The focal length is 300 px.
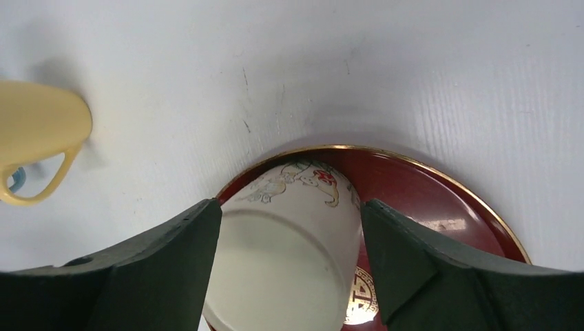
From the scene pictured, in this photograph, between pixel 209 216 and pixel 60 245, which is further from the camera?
pixel 60 245

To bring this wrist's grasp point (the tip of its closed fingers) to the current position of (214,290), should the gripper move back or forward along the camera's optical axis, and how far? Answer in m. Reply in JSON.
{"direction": "forward", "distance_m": 0.019}

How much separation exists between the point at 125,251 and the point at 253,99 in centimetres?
19.7

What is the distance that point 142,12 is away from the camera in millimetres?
269

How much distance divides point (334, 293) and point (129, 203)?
0.29m

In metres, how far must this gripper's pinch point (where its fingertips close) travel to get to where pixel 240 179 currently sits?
0.12

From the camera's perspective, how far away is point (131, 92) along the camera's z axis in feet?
0.98

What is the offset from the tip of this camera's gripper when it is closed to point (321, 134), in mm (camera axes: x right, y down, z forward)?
(29, -44, 100)

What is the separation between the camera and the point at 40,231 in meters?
0.41

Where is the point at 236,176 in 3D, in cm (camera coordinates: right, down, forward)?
(-4.6, 0.9, 26.1)

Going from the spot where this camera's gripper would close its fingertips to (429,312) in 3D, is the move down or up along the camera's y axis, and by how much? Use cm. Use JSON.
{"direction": "down", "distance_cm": 2.0}

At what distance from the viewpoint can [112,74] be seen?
0.30 m

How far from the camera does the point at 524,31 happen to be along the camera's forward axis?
0.19 m

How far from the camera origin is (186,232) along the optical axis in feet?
0.33

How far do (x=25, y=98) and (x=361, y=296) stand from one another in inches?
13.92

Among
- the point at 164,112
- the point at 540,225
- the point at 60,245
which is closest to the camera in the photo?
the point at 540,225

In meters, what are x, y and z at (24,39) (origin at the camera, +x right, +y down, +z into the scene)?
(-0.284, -0.136, 0.320)

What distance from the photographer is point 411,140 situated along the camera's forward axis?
0.23 metres

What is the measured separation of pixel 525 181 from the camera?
0.697 feet

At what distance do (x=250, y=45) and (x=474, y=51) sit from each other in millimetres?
168

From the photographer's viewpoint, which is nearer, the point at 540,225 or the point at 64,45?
the point at 540,225

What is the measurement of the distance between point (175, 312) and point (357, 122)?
0.19 meters

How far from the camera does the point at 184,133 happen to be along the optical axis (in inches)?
11.51

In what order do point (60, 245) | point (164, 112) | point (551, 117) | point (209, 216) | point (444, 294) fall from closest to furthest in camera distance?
point (444, 294) → point (209, 216) → point (551, 117) → point (164, 112) → point (60, 245)

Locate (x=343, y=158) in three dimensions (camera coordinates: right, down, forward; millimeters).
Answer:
(45, -6, 239)

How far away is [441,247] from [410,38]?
0.579 feet

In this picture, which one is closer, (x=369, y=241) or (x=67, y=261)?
(x=369, y=241)
